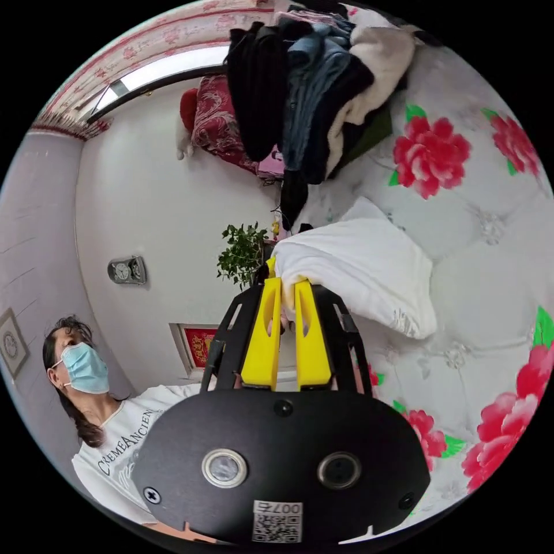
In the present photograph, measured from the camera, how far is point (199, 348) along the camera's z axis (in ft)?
6.21

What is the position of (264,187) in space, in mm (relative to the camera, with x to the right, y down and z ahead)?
(-117, -787, 1202)

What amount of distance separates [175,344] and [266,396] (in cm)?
215.2

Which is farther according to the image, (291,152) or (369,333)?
(291,152)

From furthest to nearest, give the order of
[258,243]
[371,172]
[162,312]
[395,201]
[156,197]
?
[162,312], [156,197], [258,243], [371,172], [395,201]

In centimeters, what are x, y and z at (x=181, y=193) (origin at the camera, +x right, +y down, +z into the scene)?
(-82.8, -77.0, 111.4)

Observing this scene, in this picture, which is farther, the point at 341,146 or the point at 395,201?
the point at 341,146

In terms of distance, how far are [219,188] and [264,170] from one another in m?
0.59

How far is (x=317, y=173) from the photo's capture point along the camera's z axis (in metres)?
0.37

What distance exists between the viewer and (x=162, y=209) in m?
1.14

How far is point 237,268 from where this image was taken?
969 mm

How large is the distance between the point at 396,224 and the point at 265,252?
2.486 ft

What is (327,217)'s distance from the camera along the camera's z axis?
1.493ft

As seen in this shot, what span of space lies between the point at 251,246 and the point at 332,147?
709 mm

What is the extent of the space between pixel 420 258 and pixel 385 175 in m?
0.17

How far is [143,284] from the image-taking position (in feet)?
4.43

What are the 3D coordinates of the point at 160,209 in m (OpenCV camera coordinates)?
(-1.048, -0.659, 1.130)

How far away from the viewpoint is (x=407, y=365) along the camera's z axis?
0.544ft

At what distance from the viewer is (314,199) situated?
1.813 feet

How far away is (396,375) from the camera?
18.1 cm

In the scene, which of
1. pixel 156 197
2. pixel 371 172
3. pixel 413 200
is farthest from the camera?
pixel 156 197

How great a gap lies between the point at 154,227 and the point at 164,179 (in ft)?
1.47

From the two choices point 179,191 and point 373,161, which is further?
point 179,191
